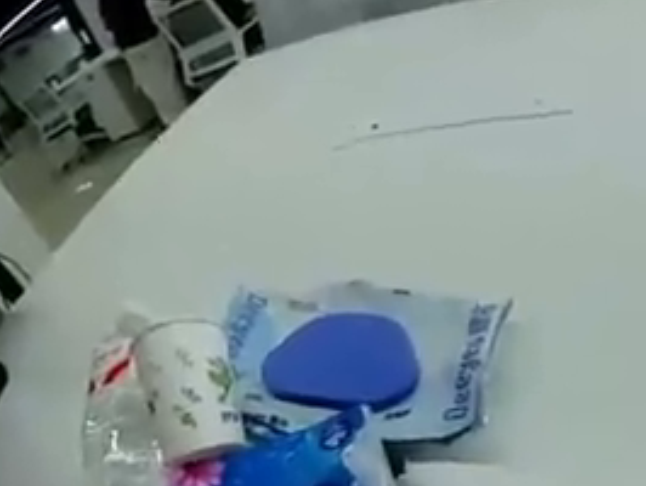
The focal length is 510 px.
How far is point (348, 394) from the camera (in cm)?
31.3
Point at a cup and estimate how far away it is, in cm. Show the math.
Location: (185, 375)
Opposite edges: (173, 322), (207, 456)
Span in the image = sqrt((207 - 173)**2 + (456 - 322)**2) = 138 px
Physical span ~ 8.4 cm
Distance = focal length * physical span / span in the image = 510 * 8.4 / 138 = 31.0 cm
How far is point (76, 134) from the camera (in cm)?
390.9
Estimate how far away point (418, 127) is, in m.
0.564
